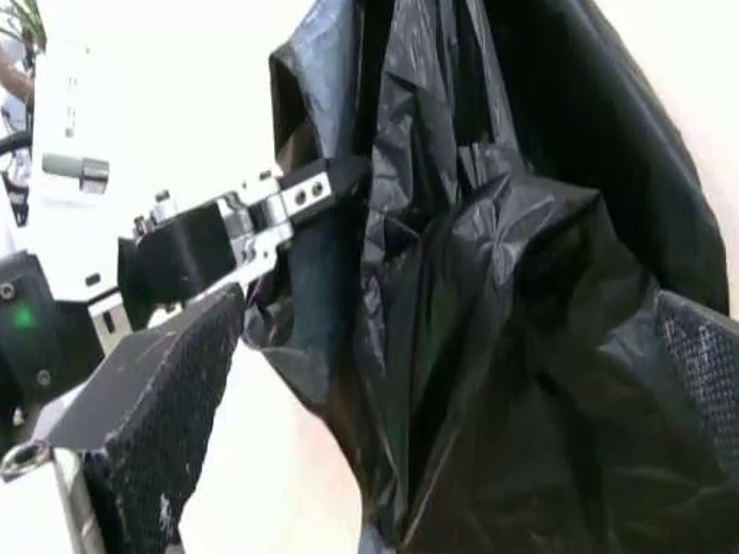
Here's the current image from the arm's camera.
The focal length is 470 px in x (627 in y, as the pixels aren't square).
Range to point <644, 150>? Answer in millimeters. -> ~275 millimeters
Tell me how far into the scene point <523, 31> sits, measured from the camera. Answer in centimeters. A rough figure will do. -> ~30 centimeters
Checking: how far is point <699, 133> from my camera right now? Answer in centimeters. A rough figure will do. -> ~30 centimeters
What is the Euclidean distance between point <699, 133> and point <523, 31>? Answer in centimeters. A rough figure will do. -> ~13 centimeters
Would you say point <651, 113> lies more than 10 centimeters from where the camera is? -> yes
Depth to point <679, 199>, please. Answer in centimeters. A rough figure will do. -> ~27 centimeters
